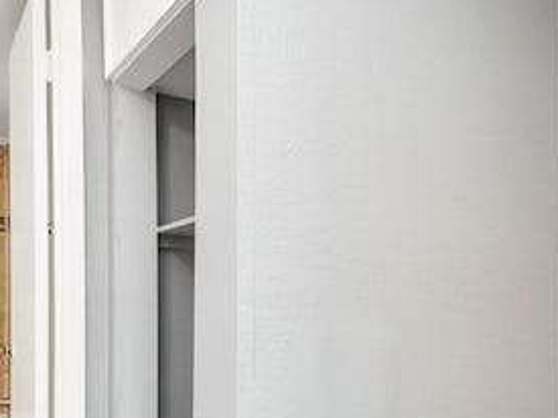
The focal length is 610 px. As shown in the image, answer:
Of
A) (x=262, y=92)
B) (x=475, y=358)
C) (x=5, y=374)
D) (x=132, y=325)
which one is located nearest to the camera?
(x=262, y=92)

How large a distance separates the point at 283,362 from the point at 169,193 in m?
1.16

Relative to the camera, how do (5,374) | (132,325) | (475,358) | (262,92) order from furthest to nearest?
(5,374) > (132,325) > (475,358) > (262,92)

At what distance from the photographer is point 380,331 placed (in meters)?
1.44

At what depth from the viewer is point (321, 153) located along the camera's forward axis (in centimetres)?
141

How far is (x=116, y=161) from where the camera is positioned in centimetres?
206

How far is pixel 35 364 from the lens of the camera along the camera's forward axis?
2024mm

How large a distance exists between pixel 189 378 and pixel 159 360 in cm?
14

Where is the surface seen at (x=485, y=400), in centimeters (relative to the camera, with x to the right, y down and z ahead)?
(58, 53, 159)

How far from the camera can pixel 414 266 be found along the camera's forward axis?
1.51 m

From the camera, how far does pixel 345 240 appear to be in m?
1.42

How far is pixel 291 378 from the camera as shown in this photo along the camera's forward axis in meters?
1.30

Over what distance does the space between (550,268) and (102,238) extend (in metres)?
1.44

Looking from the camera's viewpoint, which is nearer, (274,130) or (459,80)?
(274,130)

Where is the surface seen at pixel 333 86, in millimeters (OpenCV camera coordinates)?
(132, -275, 1451)

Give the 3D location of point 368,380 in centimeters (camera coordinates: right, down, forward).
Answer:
(22, 41, 140)

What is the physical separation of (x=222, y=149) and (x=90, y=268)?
2.91 ft

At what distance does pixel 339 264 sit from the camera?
1.40m

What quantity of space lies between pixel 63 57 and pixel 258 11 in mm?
955

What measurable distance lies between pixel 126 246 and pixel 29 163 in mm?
490

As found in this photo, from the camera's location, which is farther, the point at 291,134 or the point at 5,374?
the point at 5,374

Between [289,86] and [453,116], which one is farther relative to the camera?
[453,116]

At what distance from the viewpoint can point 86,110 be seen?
209 centimetres
